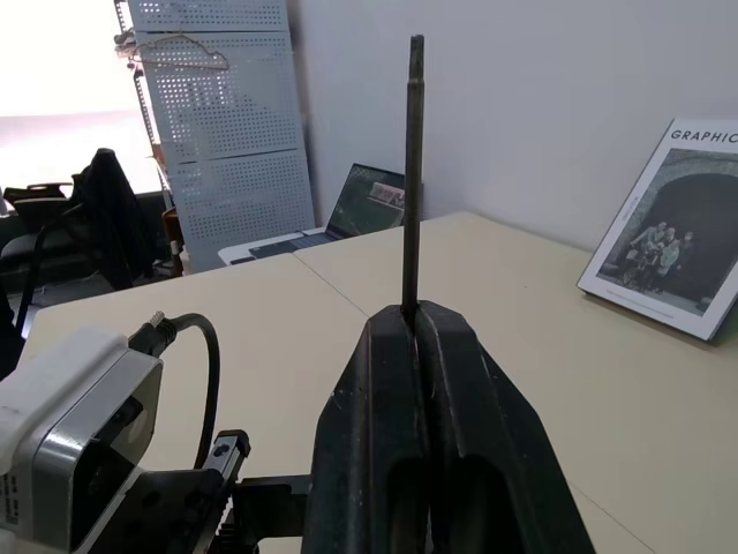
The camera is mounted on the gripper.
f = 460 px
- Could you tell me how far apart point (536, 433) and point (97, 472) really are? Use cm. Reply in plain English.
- I get 12 cm.
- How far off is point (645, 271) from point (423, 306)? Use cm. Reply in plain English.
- About 57 cm.
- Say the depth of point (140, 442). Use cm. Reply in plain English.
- It's roughly 15 cm from the lens.
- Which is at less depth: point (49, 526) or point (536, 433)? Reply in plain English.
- Point (536, 433) is closer to the camera.
